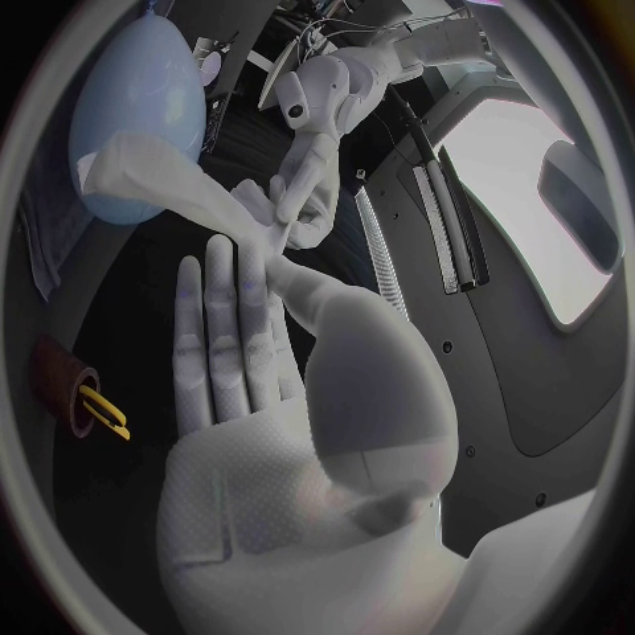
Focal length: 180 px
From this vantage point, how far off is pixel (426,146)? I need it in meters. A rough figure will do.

Its depth is about 0.41 meters.

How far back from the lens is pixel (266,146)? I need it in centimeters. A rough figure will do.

Looks like 146 centimeters.

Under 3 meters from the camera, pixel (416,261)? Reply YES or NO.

YES

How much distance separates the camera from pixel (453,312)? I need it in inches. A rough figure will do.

That's 47 inches.

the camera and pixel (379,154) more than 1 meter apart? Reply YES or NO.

YES

